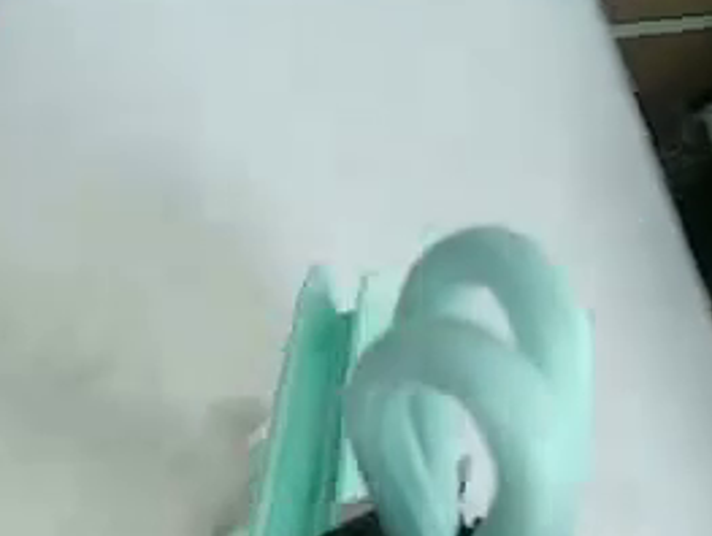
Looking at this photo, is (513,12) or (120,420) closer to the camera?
(120,420)

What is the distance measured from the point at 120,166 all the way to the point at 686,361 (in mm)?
267

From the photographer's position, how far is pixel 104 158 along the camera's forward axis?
16.80 inches

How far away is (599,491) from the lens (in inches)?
19.22

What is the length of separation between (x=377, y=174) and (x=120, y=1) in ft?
0.371

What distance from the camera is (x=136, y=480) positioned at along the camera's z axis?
39.0 cm

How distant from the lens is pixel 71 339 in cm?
39.7

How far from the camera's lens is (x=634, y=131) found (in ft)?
1.898

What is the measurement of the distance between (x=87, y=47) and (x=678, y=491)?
29.6 cm

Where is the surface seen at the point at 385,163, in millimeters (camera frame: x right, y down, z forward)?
(12, -42, 492)

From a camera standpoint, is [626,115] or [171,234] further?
[626,115]

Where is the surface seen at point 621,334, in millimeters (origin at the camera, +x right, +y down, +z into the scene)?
(117, 29, 528)

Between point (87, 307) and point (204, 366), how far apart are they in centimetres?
4.2

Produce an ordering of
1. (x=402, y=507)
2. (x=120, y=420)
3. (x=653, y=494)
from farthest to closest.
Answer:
(x=653, y=494)
(x=120, y=420)
(x=402, y=507)

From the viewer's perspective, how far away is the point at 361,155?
487 millimetres

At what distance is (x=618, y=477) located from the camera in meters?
0.497

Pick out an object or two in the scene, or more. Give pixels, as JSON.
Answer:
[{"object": "pouch", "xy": [312, 420]}]

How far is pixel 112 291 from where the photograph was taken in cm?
41.1
